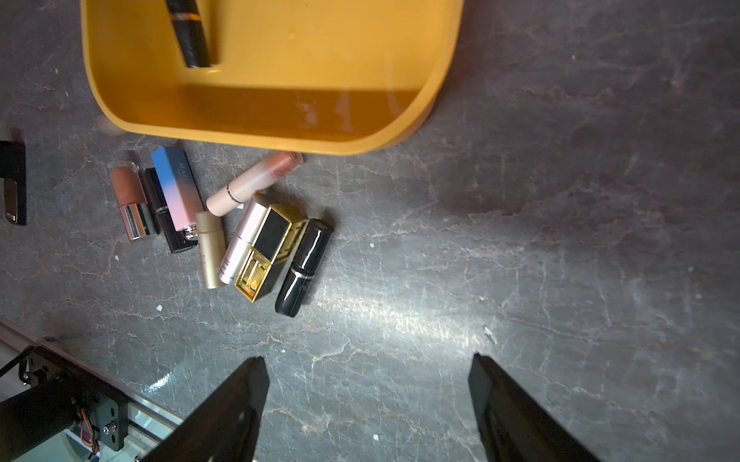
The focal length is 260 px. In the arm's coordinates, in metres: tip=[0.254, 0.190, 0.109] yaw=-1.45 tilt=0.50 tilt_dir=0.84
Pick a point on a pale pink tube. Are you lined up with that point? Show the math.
Pale pink tube: pixel (276, 167)
Where the gripper would land: (413, 287)
Gap right in the image ≈ -0.103 m
Gap up in the image ≈ 0.082 m
Image right, in the arm's axes = (cos(yaw), sin(yaw)) = (cos(-1.45), sin(-1.45)) = (0.121, -0.993)
Image up, in the arm's axes = (-sin(yaw), cos(yaw)) = (0.993, 0.121)
Move = gap right × image right + gap up × image up = -0.103 × (0.121, -0.993) + 0.082 × (0.993, 0.121) = (0.069, 0.112) m
Goal = tip + move = (0.254, 0.190) + (0.069, 0.112) = (0.323, 0.302) m
Distance to move = √(0.069² + 0.112²) = 0.132 m
Lined up (within 0.02 m)? 0.132 ≥ 0.02, so no
